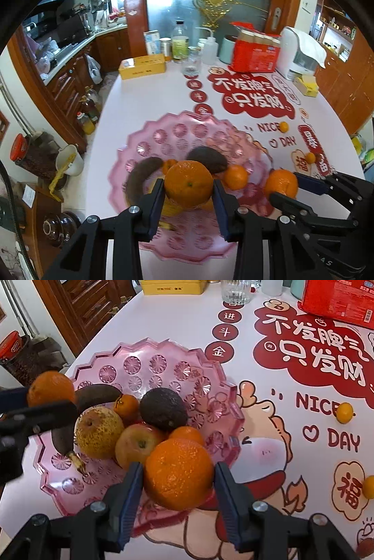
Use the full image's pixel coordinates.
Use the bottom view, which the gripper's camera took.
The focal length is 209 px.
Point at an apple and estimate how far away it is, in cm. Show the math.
Position in the image: (136, 446)
Edge pixels: (121, 466), (149, 426)
Size in pixels = √((149 - 121)² + (466 - 426)²) = 49 px
True size ≈ 5.7 cm
Distance = focal length × true size / size in pixels = 209 × 5.7 / 49 = 24.3 cm
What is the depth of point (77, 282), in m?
1.039
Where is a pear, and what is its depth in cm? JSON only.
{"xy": [98, 432], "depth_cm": 24.2}
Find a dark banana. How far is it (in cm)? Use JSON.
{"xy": [96, 396], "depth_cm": 29.2}
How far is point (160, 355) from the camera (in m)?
0.312
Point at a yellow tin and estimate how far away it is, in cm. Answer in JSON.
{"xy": [173, 281], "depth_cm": 50.0}
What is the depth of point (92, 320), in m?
1.296
